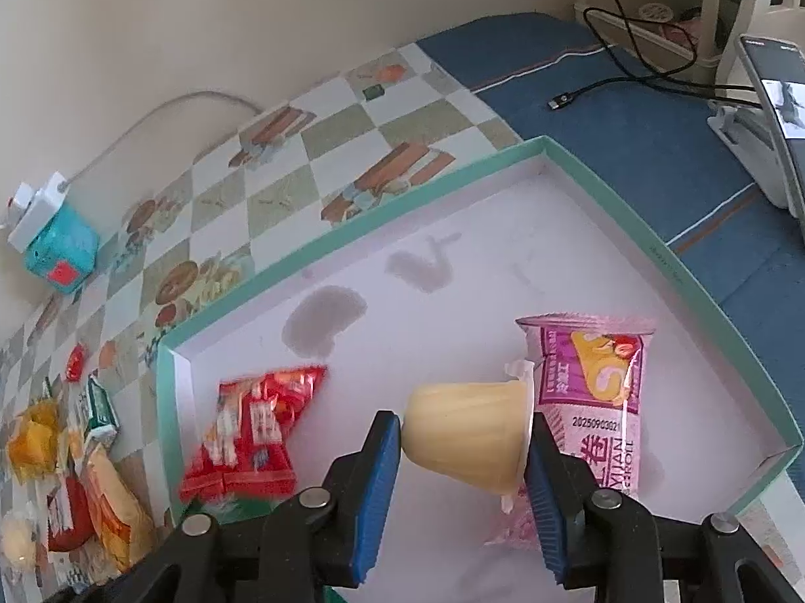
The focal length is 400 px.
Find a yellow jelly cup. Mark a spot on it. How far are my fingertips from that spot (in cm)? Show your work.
Where the fingertips would meet: pixel (457, 427), depth ≈ 12.9 cm
Yellow jelly cup: pixel (466, 436), depth ≈ 11.1 cm
Forward = object depth - fingertip depth = 11.1 - 12.9 = -1.8 cm
Right of the fingertips ≈ 0.2 cm
Down from the fingertips ≈ -0.2 cm
Total distance = sqrt(forward^2 + right^2 + down^2) = sqrt((-1.8)^2 + 0.2^2 + (-0.2)^2) = 1.8 cm
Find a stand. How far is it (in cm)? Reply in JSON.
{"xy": [752, 147], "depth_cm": 23.8}
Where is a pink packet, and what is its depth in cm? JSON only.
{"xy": [591, 398], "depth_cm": 14.9}
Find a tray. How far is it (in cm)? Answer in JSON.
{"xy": [644, 238], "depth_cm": 19.7}
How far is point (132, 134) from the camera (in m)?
0.32
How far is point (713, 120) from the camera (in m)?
0.26
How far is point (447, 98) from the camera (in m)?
0.33
